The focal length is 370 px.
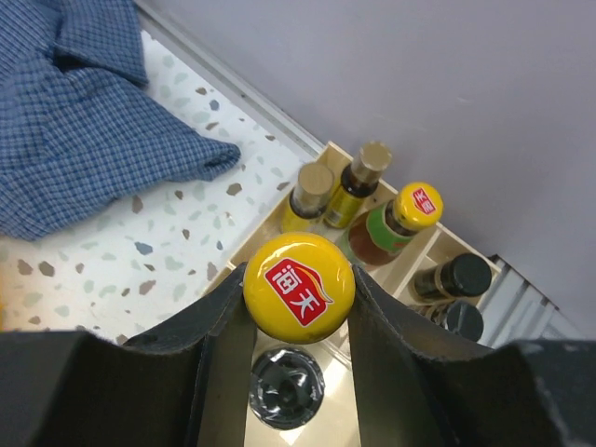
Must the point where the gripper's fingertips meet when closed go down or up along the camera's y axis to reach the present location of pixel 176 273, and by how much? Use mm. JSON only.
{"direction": "down", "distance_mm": 32}

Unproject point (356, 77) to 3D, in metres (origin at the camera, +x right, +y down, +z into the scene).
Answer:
(0.052, -0.156, 0.376)

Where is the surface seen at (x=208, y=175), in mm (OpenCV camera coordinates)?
(-112, -62, 422)

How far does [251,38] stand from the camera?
17.46 inches

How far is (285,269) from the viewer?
114mm

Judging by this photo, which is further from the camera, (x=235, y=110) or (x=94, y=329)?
(x=235, y=110)

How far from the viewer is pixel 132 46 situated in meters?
0.463

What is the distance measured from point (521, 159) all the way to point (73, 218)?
0.431 m

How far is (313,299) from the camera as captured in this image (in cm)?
11.2

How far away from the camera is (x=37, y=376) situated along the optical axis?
1.26 inches

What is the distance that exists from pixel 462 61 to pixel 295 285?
0.259m

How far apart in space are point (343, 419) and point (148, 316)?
380 mm

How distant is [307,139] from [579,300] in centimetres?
37.1

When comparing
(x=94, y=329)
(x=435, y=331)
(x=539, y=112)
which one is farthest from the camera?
(x=94, y=329)

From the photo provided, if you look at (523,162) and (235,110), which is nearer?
(523,162)

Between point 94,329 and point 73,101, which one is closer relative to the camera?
point 73,101

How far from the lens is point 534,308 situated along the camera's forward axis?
44.2 cm

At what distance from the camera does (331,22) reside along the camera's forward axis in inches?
13.42

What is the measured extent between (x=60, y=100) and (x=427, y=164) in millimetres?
376

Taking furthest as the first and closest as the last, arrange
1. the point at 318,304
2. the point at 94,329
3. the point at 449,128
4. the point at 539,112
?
the point at 94,329
the point at 449,128
the point at 539,112
the point at 318,304

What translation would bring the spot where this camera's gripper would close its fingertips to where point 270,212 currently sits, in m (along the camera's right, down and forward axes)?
(-0.033, -0.034, 0.214)

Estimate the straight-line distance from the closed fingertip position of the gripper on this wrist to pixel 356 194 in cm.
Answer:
20.2

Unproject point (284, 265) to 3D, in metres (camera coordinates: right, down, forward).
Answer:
(-0.006, 0.011, 0.114)

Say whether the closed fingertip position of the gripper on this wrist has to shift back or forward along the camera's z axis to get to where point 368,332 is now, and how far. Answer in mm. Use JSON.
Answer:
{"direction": "back", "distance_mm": 69}

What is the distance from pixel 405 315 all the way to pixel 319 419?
334 millimetres

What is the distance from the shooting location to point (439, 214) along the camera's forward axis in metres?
0.252

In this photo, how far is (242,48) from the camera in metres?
0.473
